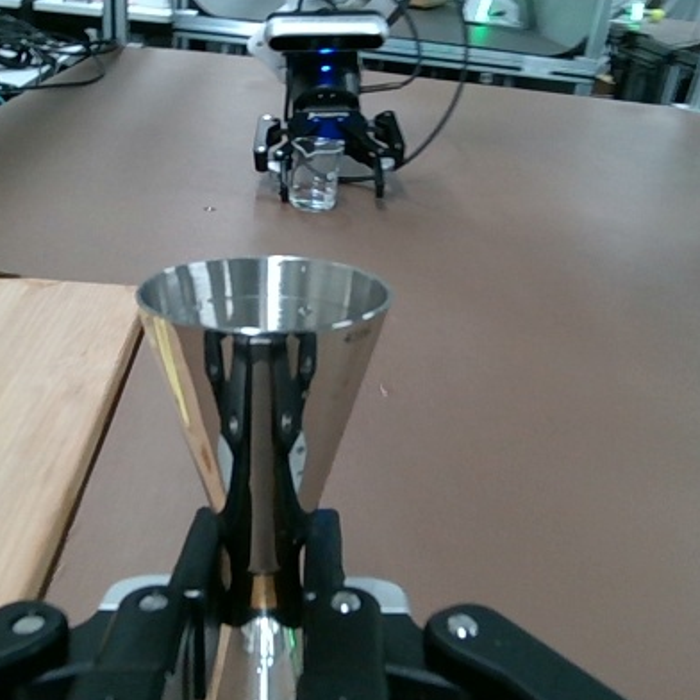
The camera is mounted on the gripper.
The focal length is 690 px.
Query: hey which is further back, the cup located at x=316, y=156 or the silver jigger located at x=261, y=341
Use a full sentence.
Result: Of the cup located at x=316, y=156 and the silver jigger located at x=261, y=341, the more distant from the viewpoint is the cup.
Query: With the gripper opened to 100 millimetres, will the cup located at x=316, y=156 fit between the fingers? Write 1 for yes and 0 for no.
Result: 1
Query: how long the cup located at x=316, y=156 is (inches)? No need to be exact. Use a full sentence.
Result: The true length of the cup located at x=316, y=156, not its pixel size, is 3 inches.
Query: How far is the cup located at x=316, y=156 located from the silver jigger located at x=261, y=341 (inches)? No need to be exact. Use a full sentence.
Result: The distance of the cup located at x=316, y=156 from the silver jigger located at x=261, y=341 is about 22 inches.
